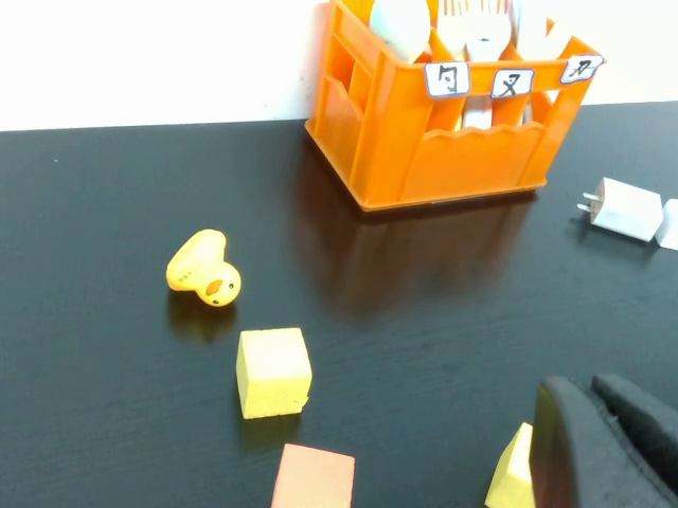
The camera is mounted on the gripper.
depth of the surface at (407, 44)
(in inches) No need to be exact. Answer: 20
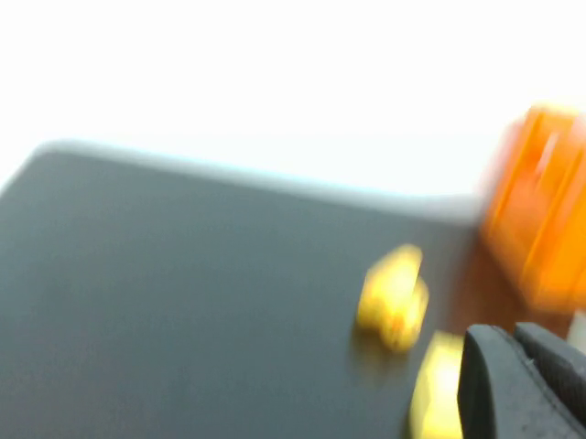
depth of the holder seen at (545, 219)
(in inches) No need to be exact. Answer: 19
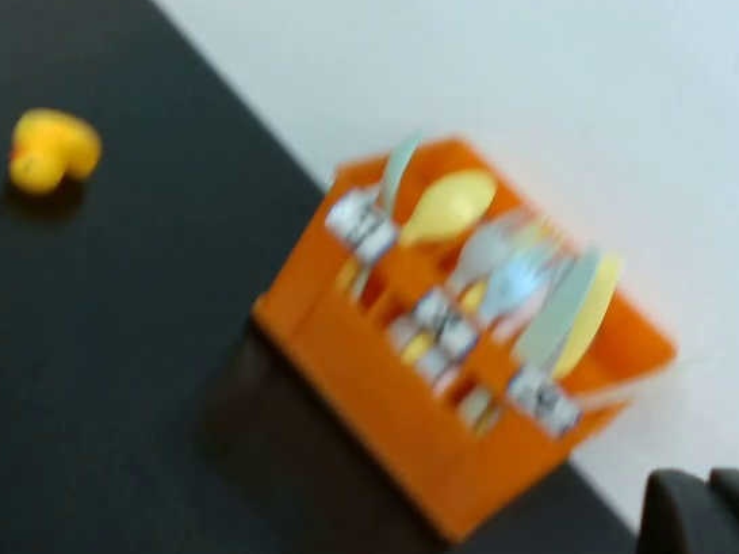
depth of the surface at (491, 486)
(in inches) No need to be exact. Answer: 17
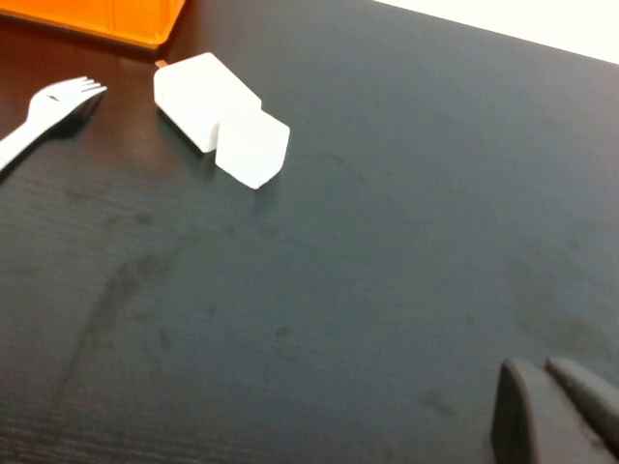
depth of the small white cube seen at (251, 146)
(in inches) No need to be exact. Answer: 13
